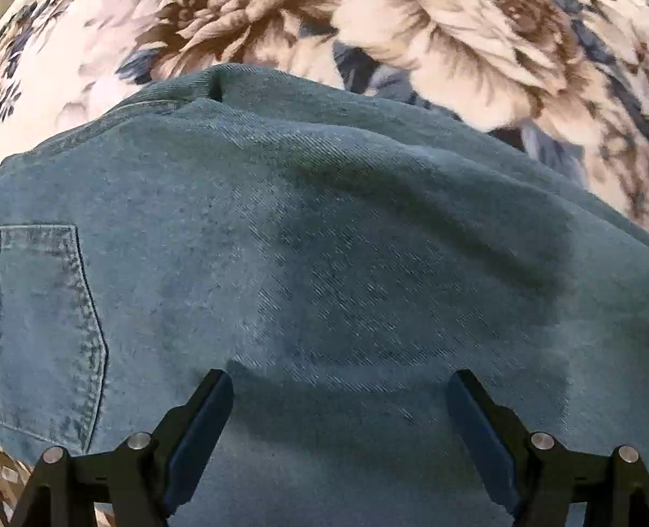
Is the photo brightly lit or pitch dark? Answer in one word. Bright
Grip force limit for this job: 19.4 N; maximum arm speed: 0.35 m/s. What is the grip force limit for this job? The grip force limit is 19.4 N.
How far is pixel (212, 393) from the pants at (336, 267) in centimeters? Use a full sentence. Between pixel (212, 393) and the pants at (336, 267), the distance is 6.0 cm.
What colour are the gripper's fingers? Black
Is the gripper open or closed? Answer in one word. Open
